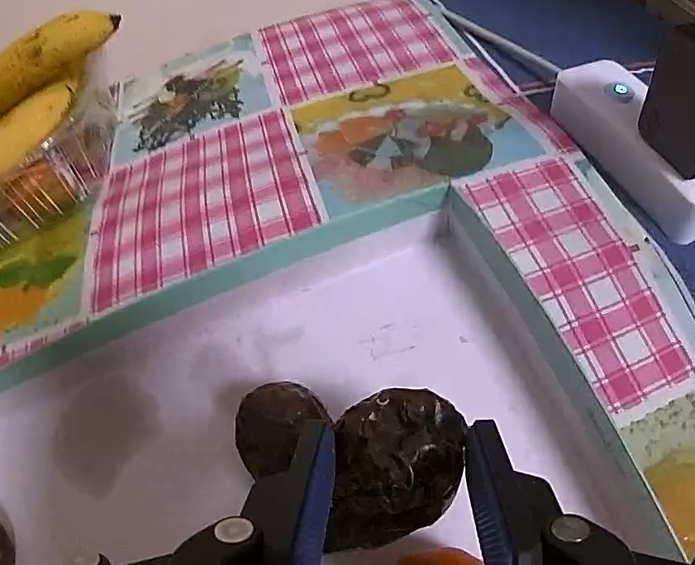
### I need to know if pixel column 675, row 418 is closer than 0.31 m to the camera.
Yes

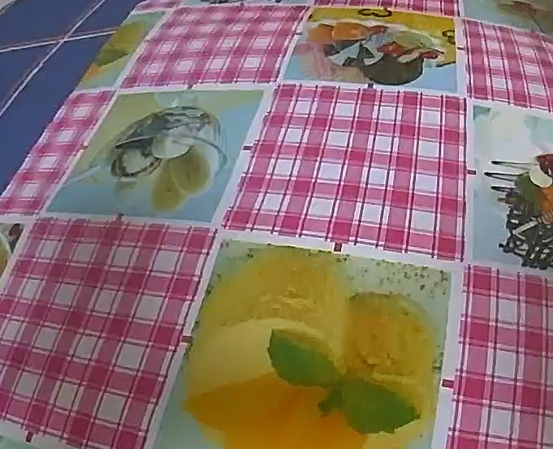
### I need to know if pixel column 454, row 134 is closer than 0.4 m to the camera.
Yes

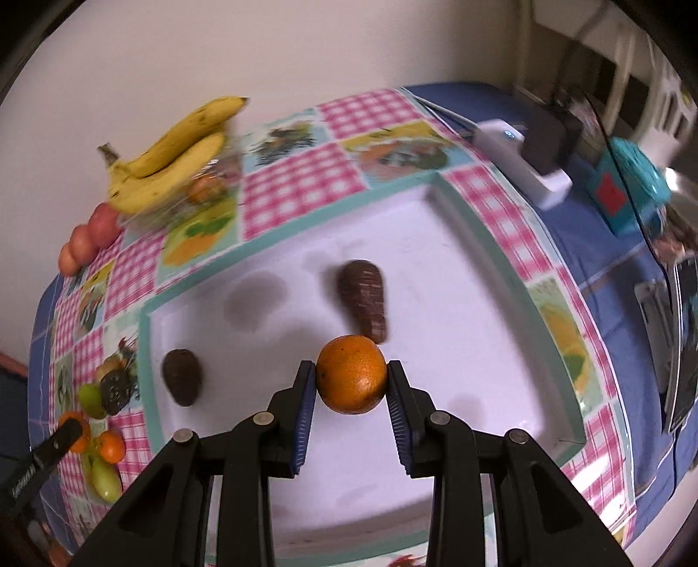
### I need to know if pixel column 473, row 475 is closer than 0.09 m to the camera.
Yes

